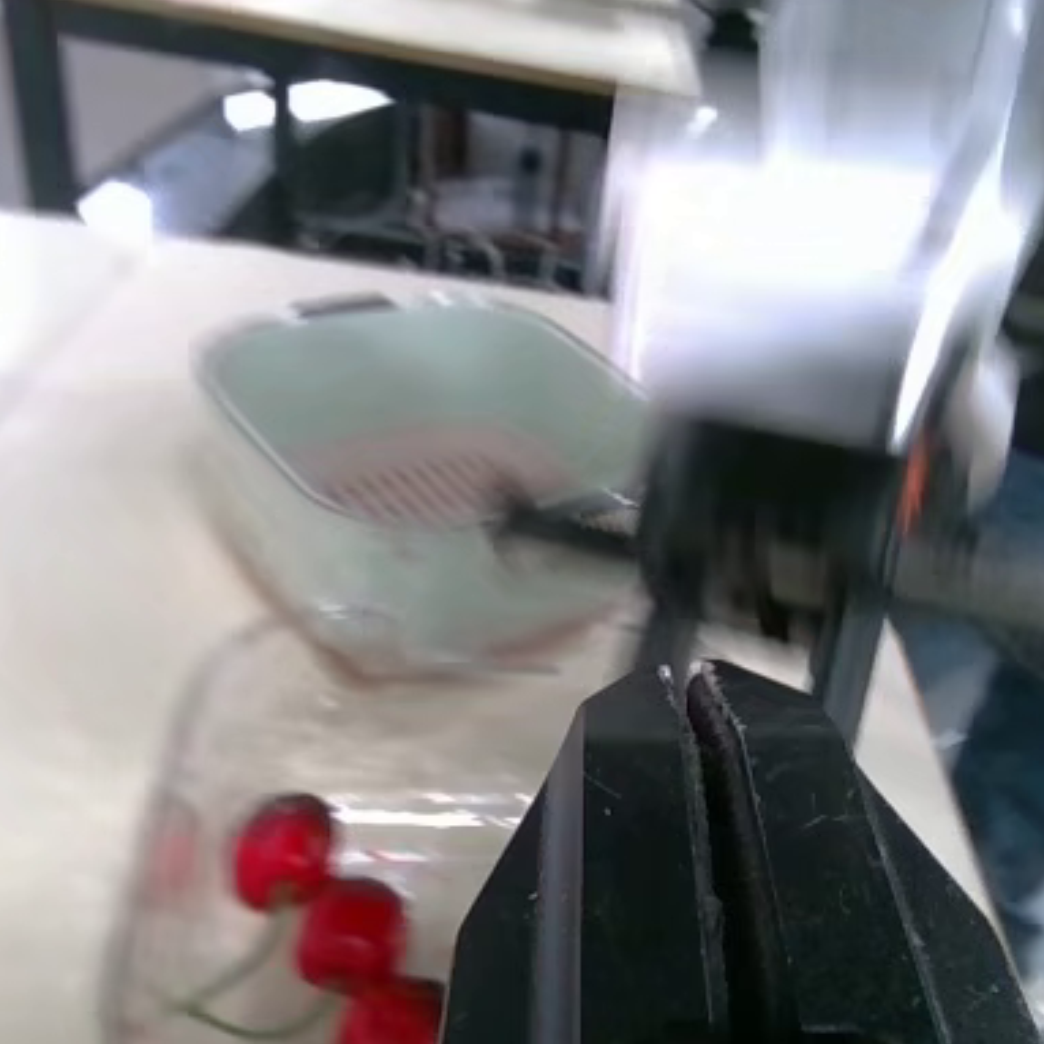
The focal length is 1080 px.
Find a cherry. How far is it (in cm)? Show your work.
Location: (282, 865)
Opposite edges: (283, 797), (283, 900)
Size in the image = 900 - 797 = 103 px
True size ~ 2.7 cm
Depth = focal length * true size / size in the image = 1080 * 2.7 / 103 = 28.3 cm
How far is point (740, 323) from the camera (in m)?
0.123
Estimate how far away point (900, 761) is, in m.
0.377
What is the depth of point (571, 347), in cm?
44.1
